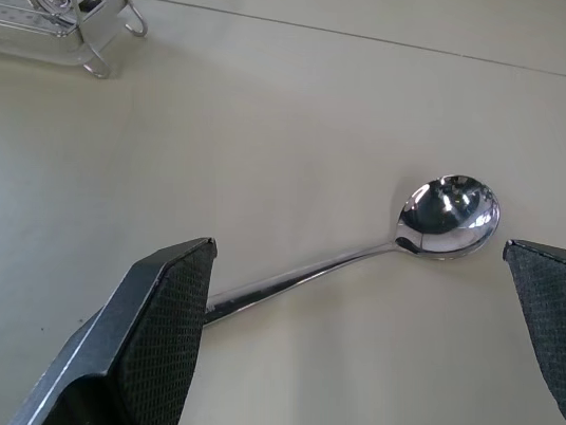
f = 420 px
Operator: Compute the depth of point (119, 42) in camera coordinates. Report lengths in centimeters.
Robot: approx. 28.5 centimeters
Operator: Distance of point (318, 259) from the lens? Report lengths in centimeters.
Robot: approx. 19.1 centimeters
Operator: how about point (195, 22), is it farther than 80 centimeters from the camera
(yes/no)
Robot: no
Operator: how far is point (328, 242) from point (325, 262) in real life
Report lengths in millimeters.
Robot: approx. 12 millimeters
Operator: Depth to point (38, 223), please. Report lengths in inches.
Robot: approx. 7.5 inches
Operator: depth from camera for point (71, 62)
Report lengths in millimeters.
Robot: approx. 256 millimeters
